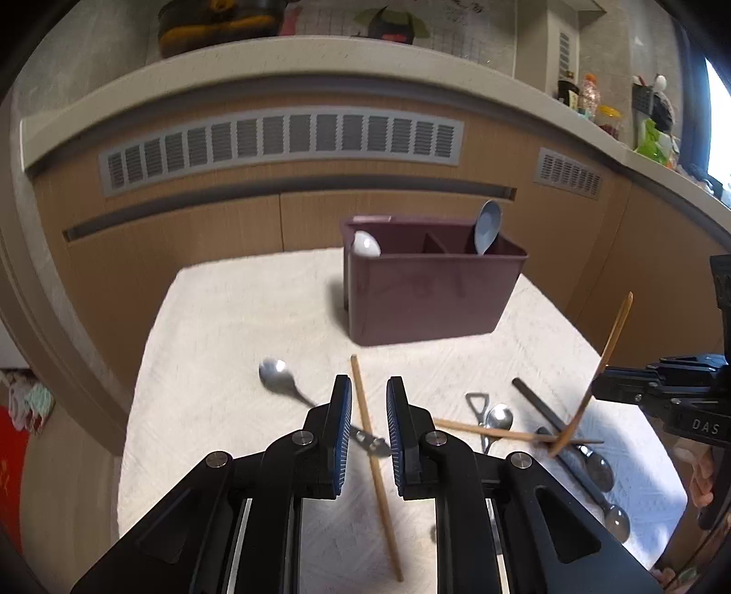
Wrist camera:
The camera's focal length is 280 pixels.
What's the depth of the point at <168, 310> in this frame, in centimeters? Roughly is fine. 30 centimetres
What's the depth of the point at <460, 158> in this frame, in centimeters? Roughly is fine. 41 centimetres
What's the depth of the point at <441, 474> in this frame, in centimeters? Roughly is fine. 7 centimetres
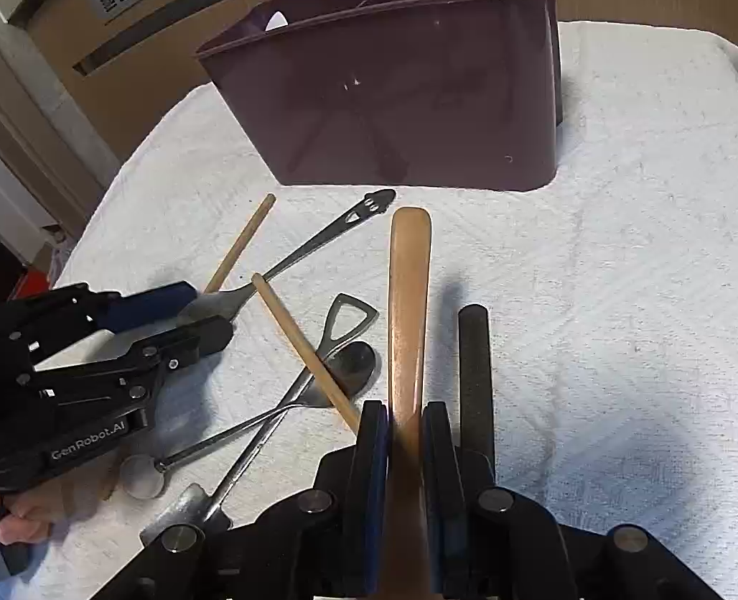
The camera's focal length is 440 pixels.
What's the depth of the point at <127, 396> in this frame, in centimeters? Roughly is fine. 15 centimetres
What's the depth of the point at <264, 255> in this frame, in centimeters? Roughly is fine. 25 centimetres
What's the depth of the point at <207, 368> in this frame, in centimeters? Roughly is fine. 22 centimetres
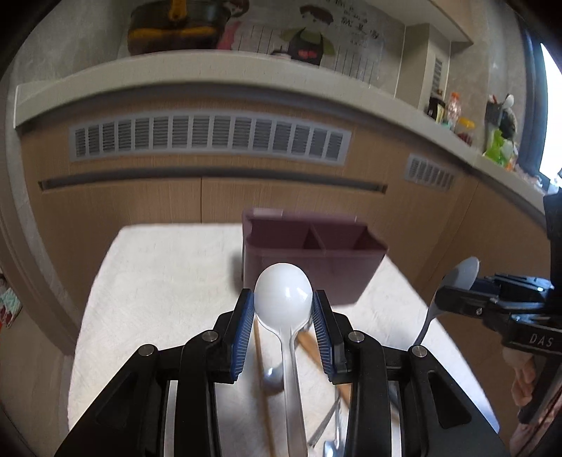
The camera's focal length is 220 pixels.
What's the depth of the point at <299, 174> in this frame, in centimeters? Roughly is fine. 43 centimetres
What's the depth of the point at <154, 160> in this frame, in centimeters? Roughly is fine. 33 centimetres
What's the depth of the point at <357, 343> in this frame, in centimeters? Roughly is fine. 7 centimetres
